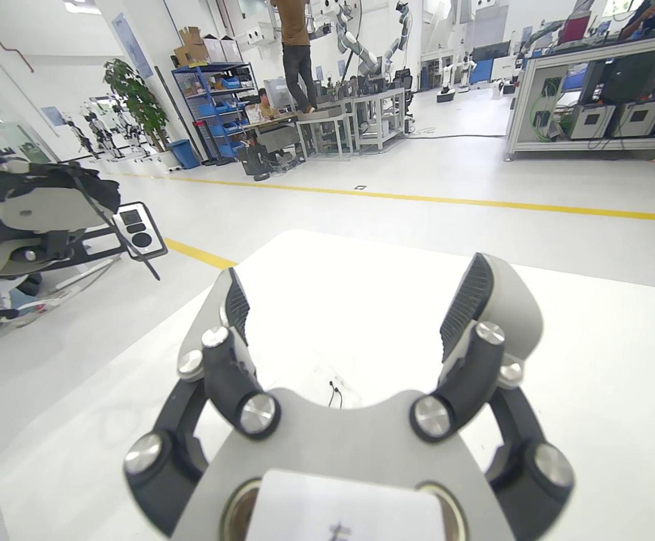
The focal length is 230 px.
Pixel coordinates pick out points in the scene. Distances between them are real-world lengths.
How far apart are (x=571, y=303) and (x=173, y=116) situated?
231.00 inches

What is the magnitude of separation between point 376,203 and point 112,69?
518.0 cm

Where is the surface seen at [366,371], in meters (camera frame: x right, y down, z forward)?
(0.027, 0.162, 0.312)

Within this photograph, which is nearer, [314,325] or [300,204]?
[314,325]

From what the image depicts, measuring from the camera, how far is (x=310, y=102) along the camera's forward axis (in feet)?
11.789

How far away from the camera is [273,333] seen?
1.266 ft

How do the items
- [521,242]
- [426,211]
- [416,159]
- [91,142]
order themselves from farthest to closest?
[91,142], [416,159], [426,211], [521,242]

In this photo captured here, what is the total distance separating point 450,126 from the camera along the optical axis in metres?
4.354

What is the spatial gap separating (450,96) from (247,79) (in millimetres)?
4695

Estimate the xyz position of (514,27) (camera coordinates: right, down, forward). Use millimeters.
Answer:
(3452, -4651, 4694)

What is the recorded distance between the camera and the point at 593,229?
1.518 m

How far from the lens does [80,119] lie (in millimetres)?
4741

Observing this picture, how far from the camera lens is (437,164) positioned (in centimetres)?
297.4

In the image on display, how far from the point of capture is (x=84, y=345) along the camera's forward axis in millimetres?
1305

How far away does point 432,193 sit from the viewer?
2317mm

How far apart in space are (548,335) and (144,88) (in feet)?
20.031

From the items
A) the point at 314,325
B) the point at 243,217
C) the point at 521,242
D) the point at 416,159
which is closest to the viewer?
the point at 314,325

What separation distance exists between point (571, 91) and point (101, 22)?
8.081m

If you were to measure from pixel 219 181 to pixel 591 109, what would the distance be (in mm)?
4736

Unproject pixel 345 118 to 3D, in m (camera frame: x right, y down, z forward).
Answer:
(-0.033, -2.174, 3.676)

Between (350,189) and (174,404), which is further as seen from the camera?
(350,189)

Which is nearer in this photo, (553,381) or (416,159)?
(553,381)

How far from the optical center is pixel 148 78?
12.752ft
